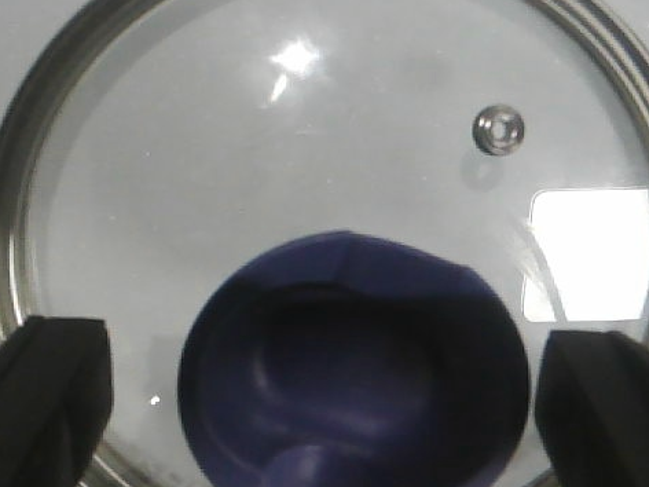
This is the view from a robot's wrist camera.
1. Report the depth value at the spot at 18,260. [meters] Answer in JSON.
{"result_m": 0.173}
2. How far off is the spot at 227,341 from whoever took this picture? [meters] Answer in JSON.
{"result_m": 0.120}
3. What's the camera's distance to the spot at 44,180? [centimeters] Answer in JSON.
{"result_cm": 16.8}
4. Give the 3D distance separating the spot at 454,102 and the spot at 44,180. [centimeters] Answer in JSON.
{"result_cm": 10.3}
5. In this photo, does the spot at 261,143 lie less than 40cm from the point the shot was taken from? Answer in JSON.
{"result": true}
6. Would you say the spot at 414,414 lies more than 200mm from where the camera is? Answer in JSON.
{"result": false}
